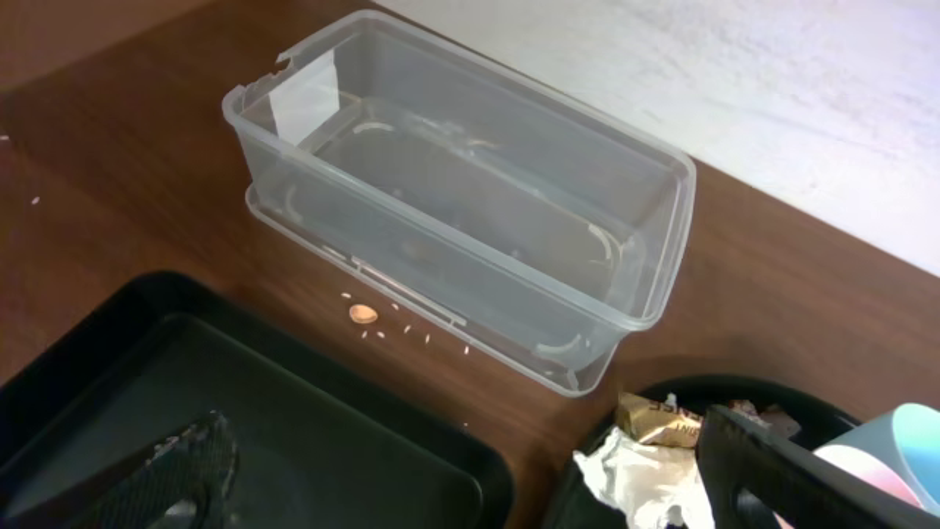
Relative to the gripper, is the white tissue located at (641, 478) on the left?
No.
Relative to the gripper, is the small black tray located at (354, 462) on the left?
Yes.
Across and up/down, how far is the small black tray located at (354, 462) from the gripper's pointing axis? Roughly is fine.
7 cm left, 17 cm down.
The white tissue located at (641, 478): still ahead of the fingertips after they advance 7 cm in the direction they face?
Yes.
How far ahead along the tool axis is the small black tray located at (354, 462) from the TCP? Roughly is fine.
14 cm.
